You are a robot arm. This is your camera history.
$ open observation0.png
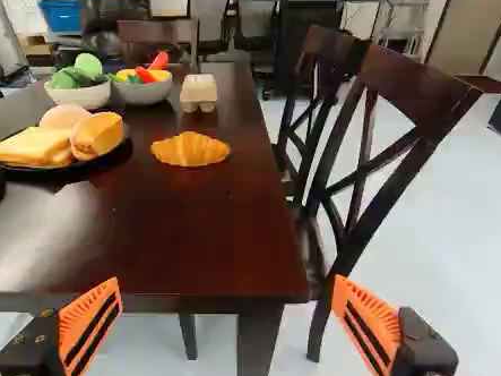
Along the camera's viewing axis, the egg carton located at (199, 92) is 69 cm out.
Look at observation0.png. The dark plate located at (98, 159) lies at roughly 51 cm from the camera.
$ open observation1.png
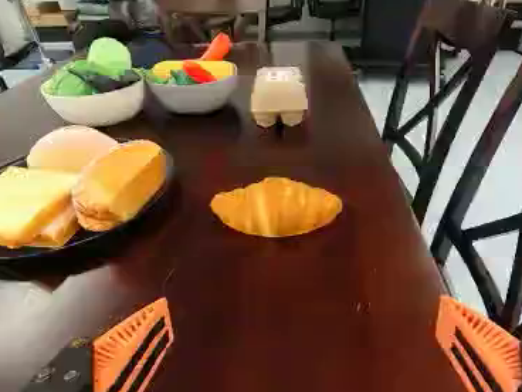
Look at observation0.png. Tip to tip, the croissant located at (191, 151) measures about 15 cm.
